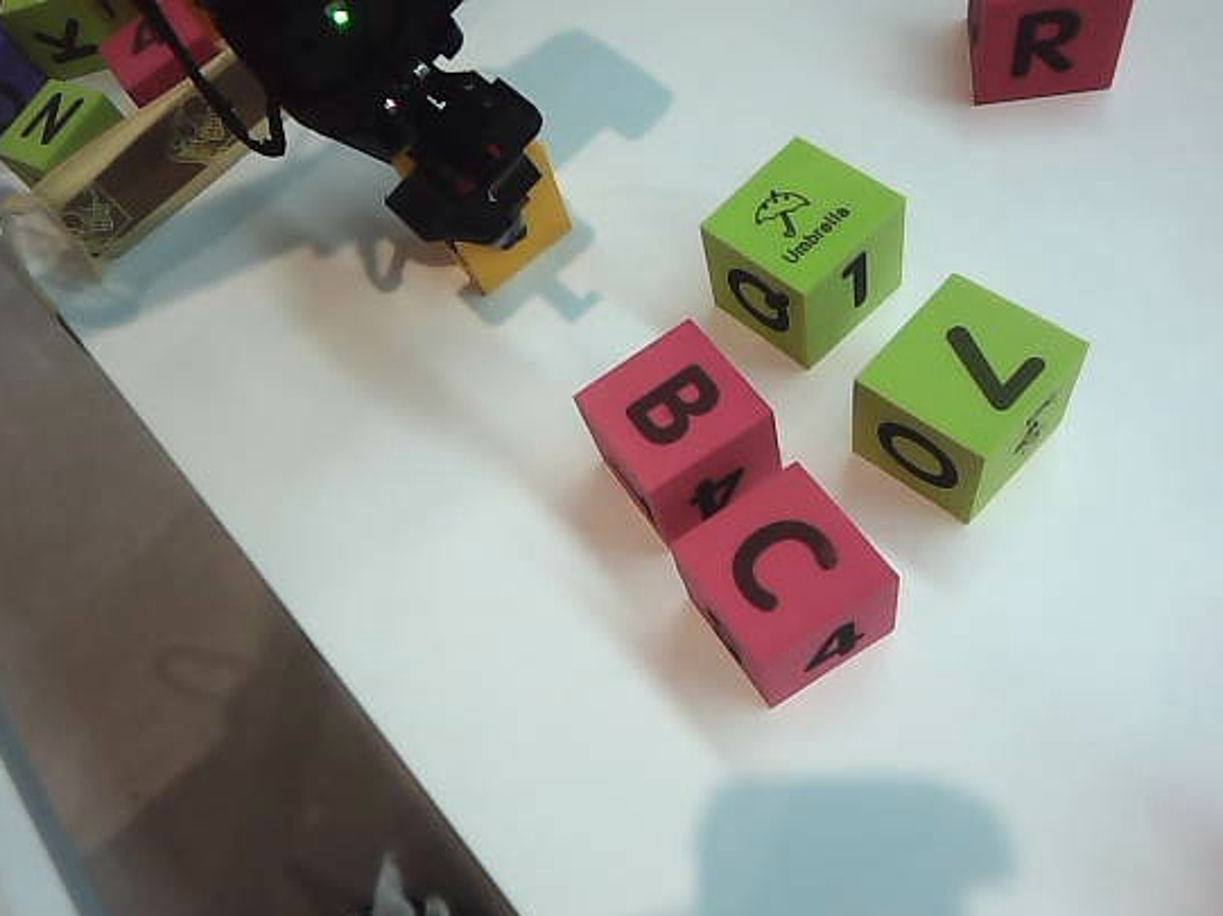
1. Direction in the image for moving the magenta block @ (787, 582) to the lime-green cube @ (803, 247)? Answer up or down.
up
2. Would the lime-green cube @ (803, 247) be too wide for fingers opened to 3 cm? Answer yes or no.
Yes.
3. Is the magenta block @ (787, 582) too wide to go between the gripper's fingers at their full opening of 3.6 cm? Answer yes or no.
Yes.
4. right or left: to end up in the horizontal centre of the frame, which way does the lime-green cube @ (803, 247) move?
left
